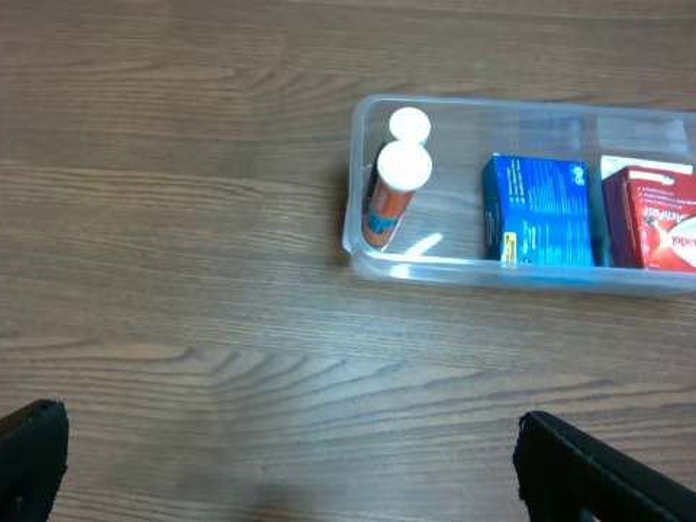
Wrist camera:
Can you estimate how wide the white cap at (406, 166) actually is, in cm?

About 3.4 centimeters.

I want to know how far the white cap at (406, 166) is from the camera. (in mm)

About 298 millimeters.

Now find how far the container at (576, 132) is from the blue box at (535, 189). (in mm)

About 54 millimeters.

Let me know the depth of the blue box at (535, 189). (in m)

About 0.406 meters.

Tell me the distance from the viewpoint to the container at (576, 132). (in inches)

About 14.9 inches.

